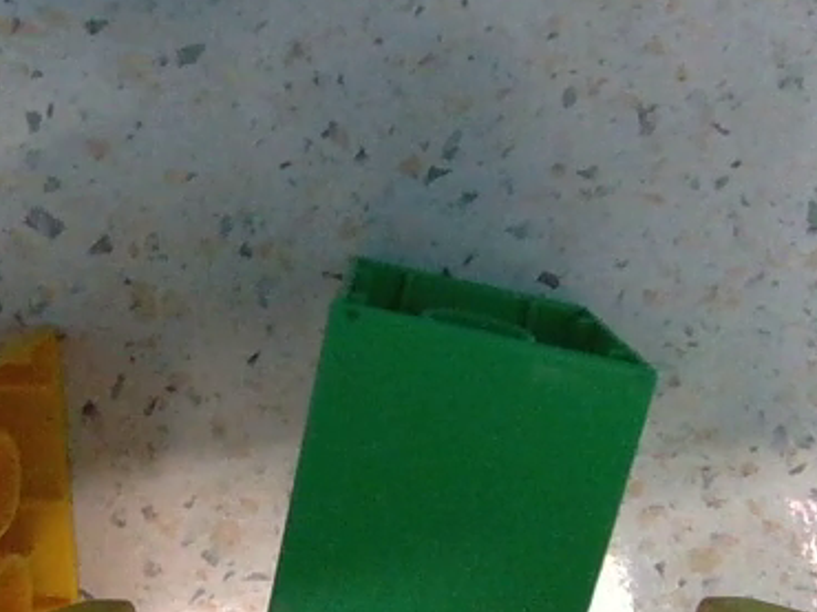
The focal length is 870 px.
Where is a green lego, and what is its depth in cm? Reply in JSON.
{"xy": [475, 420], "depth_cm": 8.2}
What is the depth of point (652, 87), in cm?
10.6
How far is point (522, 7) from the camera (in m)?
0.104
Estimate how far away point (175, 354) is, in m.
0.113
